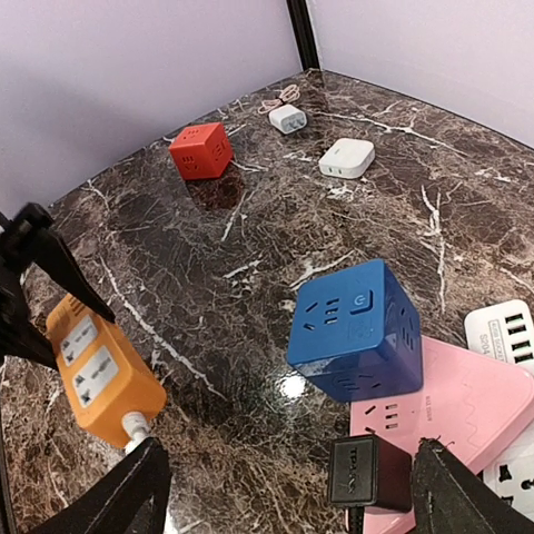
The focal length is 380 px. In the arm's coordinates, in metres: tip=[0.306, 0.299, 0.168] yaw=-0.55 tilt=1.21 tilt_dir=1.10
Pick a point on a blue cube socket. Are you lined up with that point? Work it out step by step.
Blue cube socket: pixel (356, 327)
Where the gripper would land if it went straight down: (328, 500)
Gap right in the image ≈ 0.020 m
Gap up in the image ≈ 0.083 m
Image right, in the arm's axes = (cos(yaw), sin(yaw)) = (cos(-0.55), sin(-0.55)) = (0.853, -0.523)
Image up, in the arm's axes = (-sin(yaw), cos(yaw)) = (0.523, 0.853)
Move = gap right * image right + gap up * image up = 0.020 * (0.853, -0.523) + 0.083 * (0.523, 0.853) = (0.060, 0.060) m
Target = tip + move = (0.306, 0.299) + (0.060, 0.060) = (0.366, 0.359) m
Length of the move = sqrt(0.060^2 + 0.060^2) = 0.085 m
Lined up (within 0.02 m)? 0.085 >= 0.02, so no
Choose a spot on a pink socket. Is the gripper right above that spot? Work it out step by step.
Pink socket: pixel (468, 404)
Where the gripper would land if it went straight down: (328, 500)
Gap right in the image ≈ 0.078 m
Gap up in the image ≈ 0.047 m
Image right, in the arm's axes = (cos(yaw), sin(yaw)) = (cos(-0.55), sin(-0.55)) = (0.853, -0.523)
Image up, in the arm's axes = (-sin(yaw), cos(yaw)) = (0.523, 0.853)
Move = gap right * image right + gap up * image up = 0.078 * (0.853, -0.523) + 0.047 * (0.523, 0.853) = (0.091, -0.001) m
Target = tip + move = (0.306, 0.299) + (0.091, -0.001) = (0.397, 0.298) m
Length of the move = sqrt(0.091^2 + (-0.001)^2) = 0.091 m
Lined up (within 0.02 m)? 0.091 >= 0.02, so no
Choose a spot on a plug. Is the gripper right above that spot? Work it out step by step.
Plug: pixel (368, 473)
Where the gripper would land if it went straight down: (328, 500)
Gap right in the image ≈ 0.018 m
Gap up in the image ≈ 0.010 m
Image right, in the arm's axes = (cos(yaw), sin(yaw)) = (cos(-0.55), sin(-0.55)) = (0.853, -0.523)
Image up, in the arm's axes = (-sin(yaw), cos(yaw)) = (0.523, 0.853)
Move = gap right * image right + gap up * image up = 0.018 * (0.853, -0.523) + 0.010 * (0.523, 0.853) = (0.021, -0.001) m
Target = tip + move = (0.306, 0.299) + (0.021, -0.001) = (0.327, 0.298) m
Length of the move = sqrt(0.021^2 + (-0.001)^2) = 0.021 m
Lined up (within 0.02 m)? 0.021 >= 0.02, so no
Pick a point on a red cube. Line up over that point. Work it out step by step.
Red cube: pixel (199, 150)
Where the gripper would land if it went straight down: (328, 500)
Gap right in the image ≈ -0.147 m
Gap up in the image ≈ 0.407 m
Image right, in the arm's axes = (cos(yaw), sin(yaw)) = (cos(-0.55), sin(-0.55)) = (0.853, -0.523)
Image up, in the arm's axes = (-sin(yaw), cos(yaw)) = (0.523, 0.853)
Move = gap right * image right + gap up * image up = -0.147 * (0.853, -0.523) + 0.407 * (0.523, 0.853) = (0.087, 0.424) m
Target = tip + move = (0.306, 0.299) + (0.087, 0.424) = (0.393, 0.723) m
Length of the move = sqrt(0.087^2 + 0.424^2) = 0.433 m
Lined up to begin with (within 0.02 m)? 0.433 >= 0.02, so no
